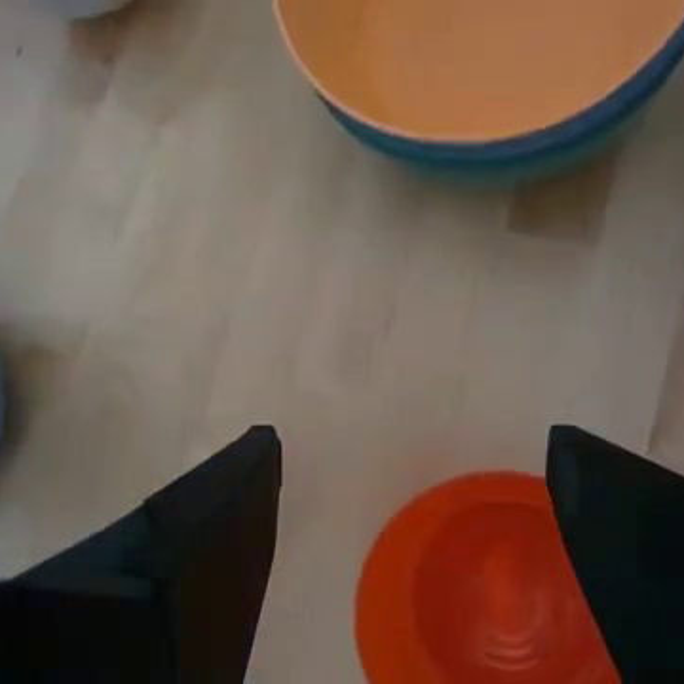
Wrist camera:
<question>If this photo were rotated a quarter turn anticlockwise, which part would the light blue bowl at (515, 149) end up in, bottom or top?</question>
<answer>Top</answer>
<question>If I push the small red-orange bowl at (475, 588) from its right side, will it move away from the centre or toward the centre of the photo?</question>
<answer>Toward the centre</answer>
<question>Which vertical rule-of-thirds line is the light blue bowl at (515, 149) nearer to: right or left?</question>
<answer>Right</answer>
